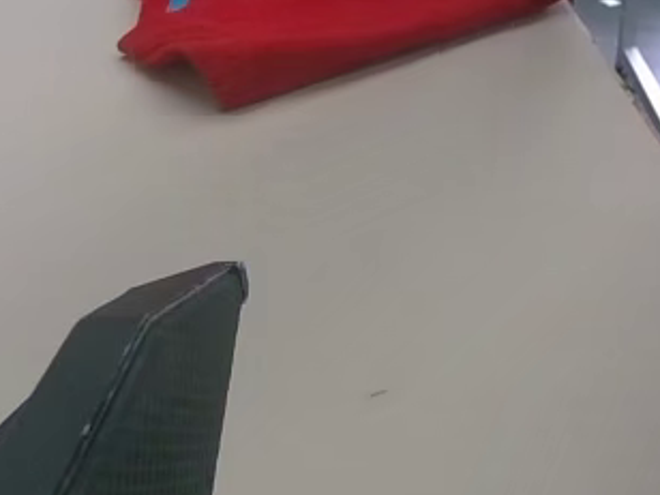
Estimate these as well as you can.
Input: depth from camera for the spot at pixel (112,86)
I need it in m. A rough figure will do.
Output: Looks like 0.41 m.
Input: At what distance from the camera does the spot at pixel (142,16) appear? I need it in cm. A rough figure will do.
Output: Maybe 46 cm.
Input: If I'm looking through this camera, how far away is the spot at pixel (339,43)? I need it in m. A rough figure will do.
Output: Looks like 0.38 m.
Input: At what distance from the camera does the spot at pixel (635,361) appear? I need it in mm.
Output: Around 219 mm.
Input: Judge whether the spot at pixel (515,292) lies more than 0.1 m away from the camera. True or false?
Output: true
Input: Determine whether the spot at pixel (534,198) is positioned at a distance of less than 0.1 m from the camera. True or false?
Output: false
